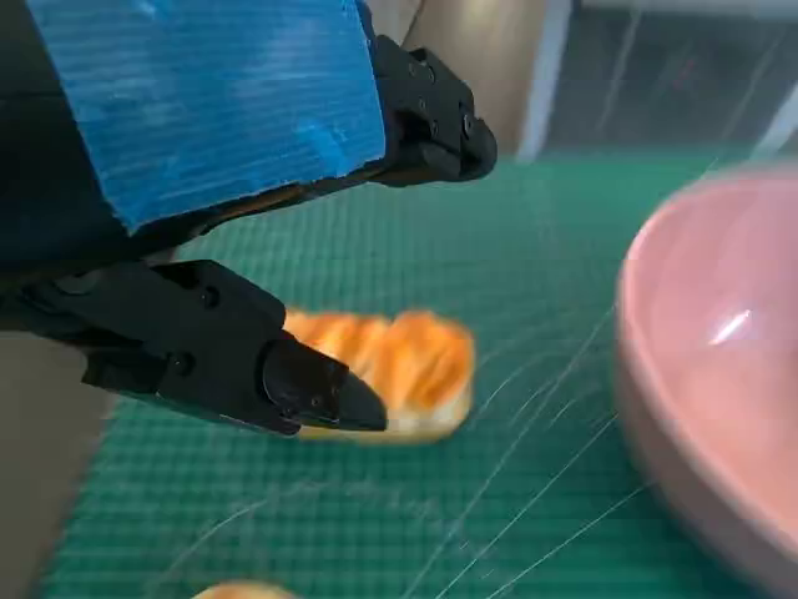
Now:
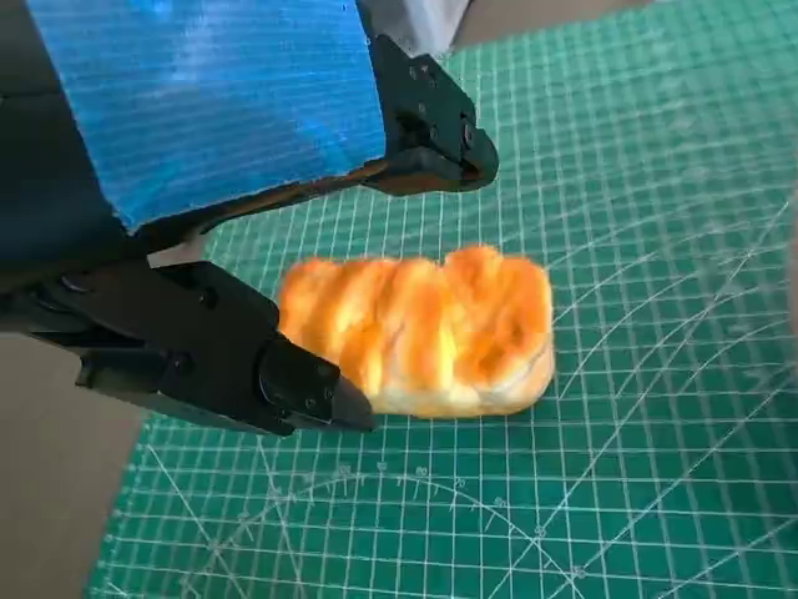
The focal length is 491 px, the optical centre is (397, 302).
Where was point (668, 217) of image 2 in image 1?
[539, 313]
